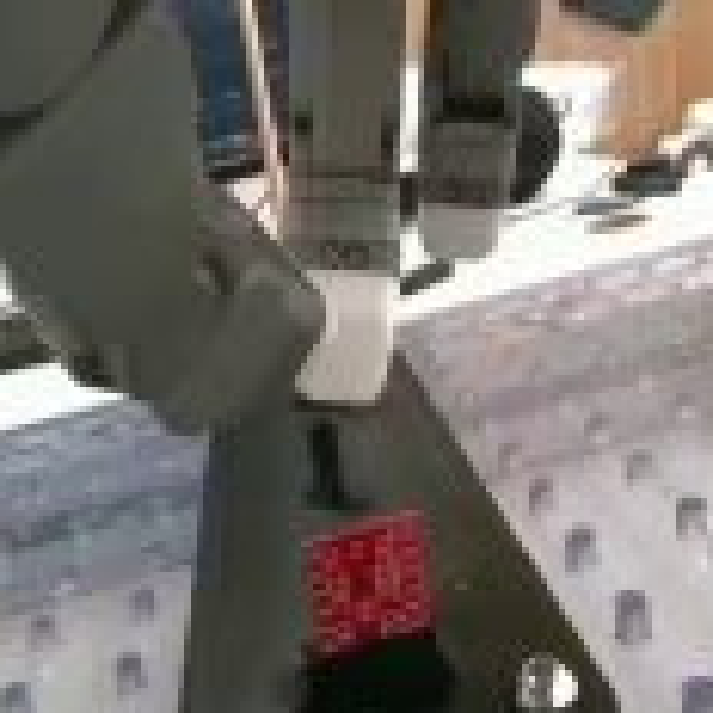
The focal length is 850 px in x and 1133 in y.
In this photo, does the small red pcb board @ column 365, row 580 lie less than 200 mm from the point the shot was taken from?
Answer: Yes.
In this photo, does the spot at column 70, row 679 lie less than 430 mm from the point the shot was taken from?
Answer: Yes.
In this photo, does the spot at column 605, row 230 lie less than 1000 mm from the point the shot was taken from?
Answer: Yes.
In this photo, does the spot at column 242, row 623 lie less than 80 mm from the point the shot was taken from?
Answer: No.
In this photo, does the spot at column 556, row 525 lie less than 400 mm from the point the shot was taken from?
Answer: Yes.
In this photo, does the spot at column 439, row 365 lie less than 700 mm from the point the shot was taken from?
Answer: Yes.
